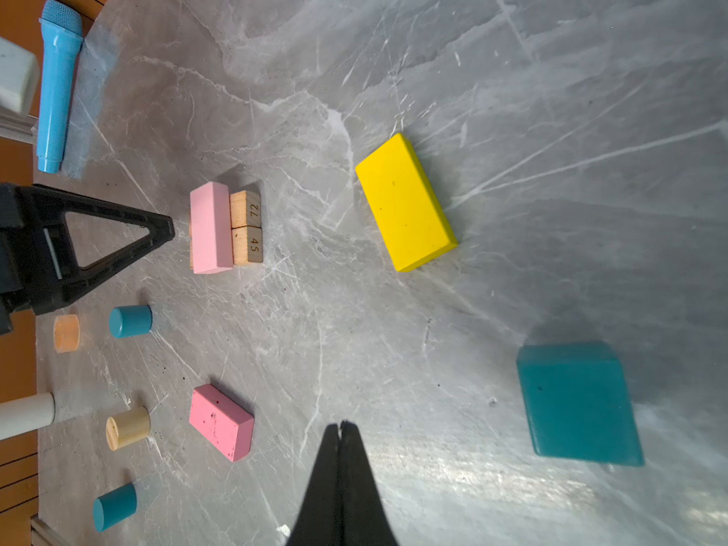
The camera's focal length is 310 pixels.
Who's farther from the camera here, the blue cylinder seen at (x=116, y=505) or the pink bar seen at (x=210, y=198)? The blue cylinder.
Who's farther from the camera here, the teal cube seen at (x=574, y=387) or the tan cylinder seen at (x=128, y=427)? The tan cylinder.
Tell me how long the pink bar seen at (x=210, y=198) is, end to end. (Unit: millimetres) 62 mm.
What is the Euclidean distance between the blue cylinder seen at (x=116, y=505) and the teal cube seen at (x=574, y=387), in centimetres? 43.4 cm.
